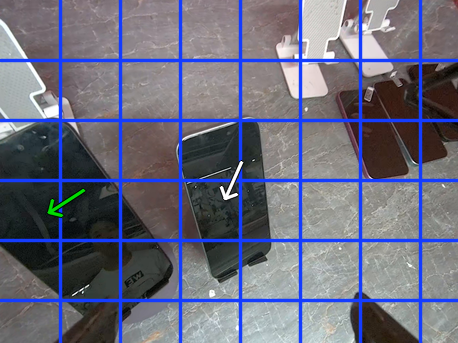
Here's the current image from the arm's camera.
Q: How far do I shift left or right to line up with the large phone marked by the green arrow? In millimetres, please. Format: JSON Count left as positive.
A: {"left_mm": 119}
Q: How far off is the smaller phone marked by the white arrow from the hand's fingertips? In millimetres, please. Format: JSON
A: {"answer_mm": 112}
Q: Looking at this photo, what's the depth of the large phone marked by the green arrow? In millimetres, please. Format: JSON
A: {"answer_mm": 149}
